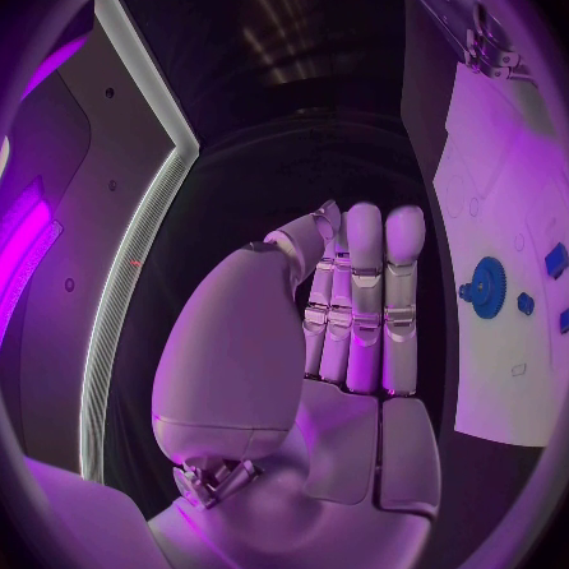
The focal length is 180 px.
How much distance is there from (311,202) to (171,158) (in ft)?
4.659

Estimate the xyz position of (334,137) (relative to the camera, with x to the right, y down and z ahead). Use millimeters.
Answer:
(243, -566, 692)

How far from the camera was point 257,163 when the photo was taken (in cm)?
86.6

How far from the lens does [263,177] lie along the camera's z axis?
79.7cm

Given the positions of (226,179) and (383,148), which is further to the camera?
(226,179)

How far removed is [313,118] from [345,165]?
45.4 centimetres

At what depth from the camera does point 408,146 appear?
526 millimetres

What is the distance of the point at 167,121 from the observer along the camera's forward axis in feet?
3.553

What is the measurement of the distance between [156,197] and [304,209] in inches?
51.42

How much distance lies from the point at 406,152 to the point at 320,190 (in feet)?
1.307

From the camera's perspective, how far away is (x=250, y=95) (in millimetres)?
979

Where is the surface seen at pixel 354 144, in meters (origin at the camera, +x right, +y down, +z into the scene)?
(0.308, -0.493, 0.630)

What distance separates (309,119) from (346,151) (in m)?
0.395

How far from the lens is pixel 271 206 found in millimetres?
710

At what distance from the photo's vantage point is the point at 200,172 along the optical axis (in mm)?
1180

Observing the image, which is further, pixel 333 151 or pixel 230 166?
pixel 230 166

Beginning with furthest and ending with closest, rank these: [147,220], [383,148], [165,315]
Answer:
[147,220] > [165,315] > [383,148]

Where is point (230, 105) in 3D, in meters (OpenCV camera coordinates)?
(-0.448, -1.173, 1.079)

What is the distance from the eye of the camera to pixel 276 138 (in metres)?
0.883

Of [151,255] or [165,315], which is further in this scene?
[151,255]

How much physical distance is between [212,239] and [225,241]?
4.05 inches

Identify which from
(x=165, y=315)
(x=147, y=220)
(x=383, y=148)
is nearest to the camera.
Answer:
(x=383, y=148)

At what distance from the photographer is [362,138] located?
2.046ft
